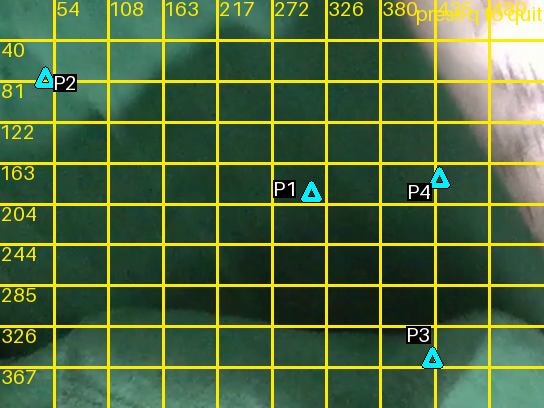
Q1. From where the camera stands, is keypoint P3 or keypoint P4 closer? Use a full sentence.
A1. Of keypoint P3 and keypoint P4, the shallower in depth is keypoint P3.

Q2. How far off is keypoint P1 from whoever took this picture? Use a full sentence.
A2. The distance from the camera to keypoint P1 comes out to 15.1 centimetres.

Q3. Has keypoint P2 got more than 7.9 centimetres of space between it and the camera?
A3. Yes.

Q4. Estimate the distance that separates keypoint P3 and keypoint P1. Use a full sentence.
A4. Taking depth into account, keypoint P3 and keypoint P1 are 5.4 centimetres apart.

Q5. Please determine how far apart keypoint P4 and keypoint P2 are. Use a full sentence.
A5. The Euclidean distance from keypoint P4 to keypoint P2 measures 10.3 centimetres.

